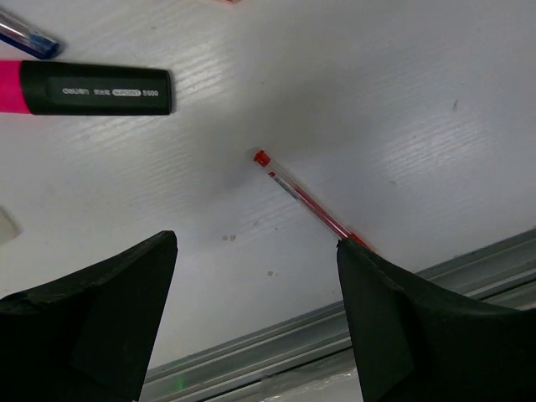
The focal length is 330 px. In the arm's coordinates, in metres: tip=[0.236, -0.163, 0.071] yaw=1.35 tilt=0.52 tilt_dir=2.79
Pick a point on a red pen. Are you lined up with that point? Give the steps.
Red pen: pixel (278, 173)
Spot straight below the gripper: (251, 194)
Error right in the image ≈ 0.017 m
Error up in the image ≈ 0.013 m
Image right, in the arm's axes = (cos(yaw), sin(yaw)) = (cos(1.35), sin(1.35)) = (0.219, 0.976)
Image up, in the arm's axes = (-sin(yaw), cos(yaw)) = (-0.976, 0.219)
Move = error right × image right + error up × image up = 0.017 × (0.219, 0.976) + 0.013 × (-0.976, 0.219) = (-0.009, 0.019) m
Target = tip + move = (0.236, -0.163) + (-0.009, 0.019) = (0.227, -0.144) m
Distance to move = √((-0.009)² + 0.019²) = 0.021 m
Lined up (within 0.02 m)? 0.021 ≥ 0.02, so no
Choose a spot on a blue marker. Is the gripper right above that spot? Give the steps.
Blue marker: pixel (18, 33)
Spot straight below the gripper: (251, 194)
Error right in the image ≈ -0.117 m
Error up in the image ≈ 0.089 m
Image right, in the arm's axes = (cos(yaw), sin(yaw)) = (cos(1.35), sin(1.35)) = (0.219, 0.976)
Image up, in the arm's axes = (-sin(yaw), cos(yaw)) = (-0.976, 0.219)
Move = error right × image right + error up × image up = -0.117 × (0.219, 0.976) + 0.089 × (-0.976, 0.219) = (-0.112, -0.095) m
Target = tip + move = (0.236, -0.163) + (-0.112, -0.095) = (0.124, -0.258) m
Distance to move = √((-0.112)² + (-0.095)²) = 0.147 m
Lined up (within 0.02 m)? 0.147 ≥ 0.02, so no
